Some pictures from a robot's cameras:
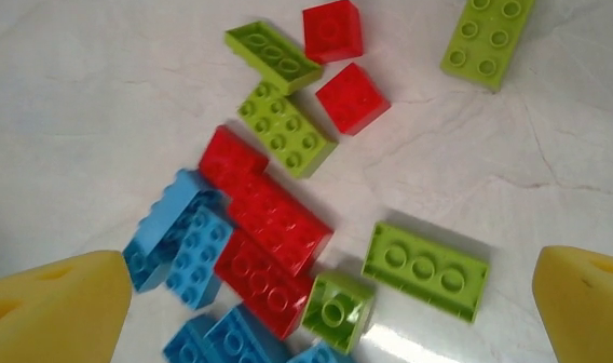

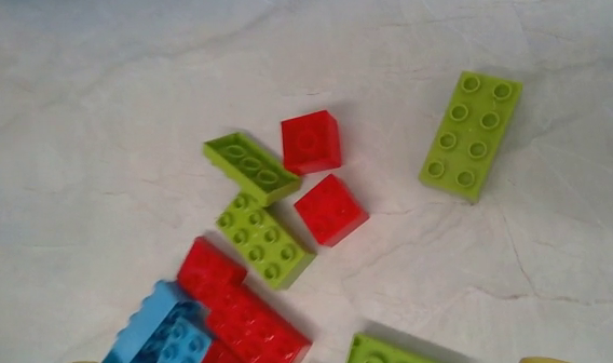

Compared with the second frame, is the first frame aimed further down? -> yes
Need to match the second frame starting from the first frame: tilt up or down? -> up
